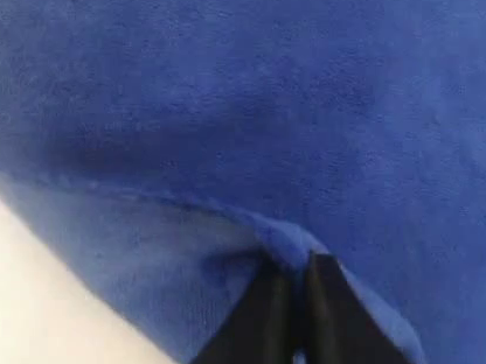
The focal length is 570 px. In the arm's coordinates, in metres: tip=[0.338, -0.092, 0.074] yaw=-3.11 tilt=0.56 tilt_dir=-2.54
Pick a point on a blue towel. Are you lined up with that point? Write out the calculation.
Blue towel: pixel (403, 82)
Going straight down, the gripper lands at: (208, 241)
Error right in the image ≈ 0.068 m
Error up in the image ≈ 0.047 m
Image right, in the arm's axes = (cos(yaw), sin(yaw)) = (cos(-3.11), sin(-3.11)) = (-1.000, -0.032)
Image up, in the arm's axes = (-sin(yaw), cos(yaw)) = (0.032, -1.000)
Move = error right × image right + error up × image up = 0.068 × (-1.000, -0.032) + 0.047 × (0.032, -1.000) = (-0.066, -0.049) m
New position = tip + move = (0.338, -0.092) + (-0.066, -0.049) = (0.272, -0.141) m
Distance to move = √((-0.066)² + (-0.049)²) = 0.082 m
Lined up (within 0.02 m)? 0.082 ≥ 0.02, so no
